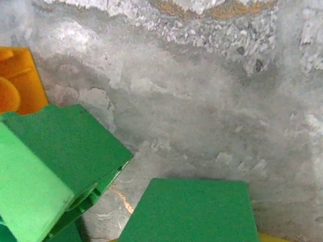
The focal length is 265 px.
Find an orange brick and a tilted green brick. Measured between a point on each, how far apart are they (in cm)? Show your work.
Orange brick: at (2, 94), depth ≈ 8.7 cm
Tilted green brick: at (49, 168), depth ≈ 6.9 cm
Difference in the image plane ≈ 3.5 cm
Depth difference = 8.7 - 6.9 = 1.8 cm
Distance = √(difference in the image plane² + depth difference²) = √(3.5² + 1.8²) = 3.9 cm
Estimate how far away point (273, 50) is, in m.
0.07
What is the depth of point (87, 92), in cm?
9.5
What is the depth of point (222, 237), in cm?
6.3
